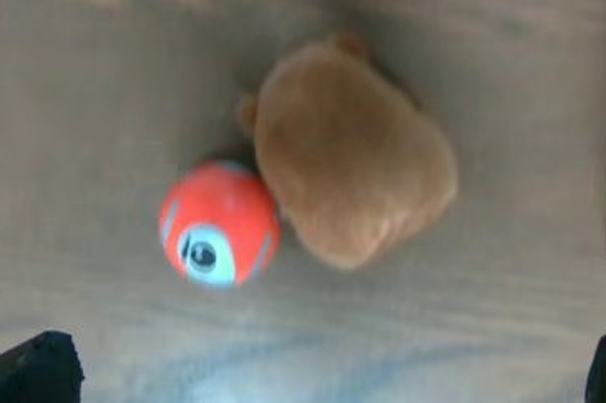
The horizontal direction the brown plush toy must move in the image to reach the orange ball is left.
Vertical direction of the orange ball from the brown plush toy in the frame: down
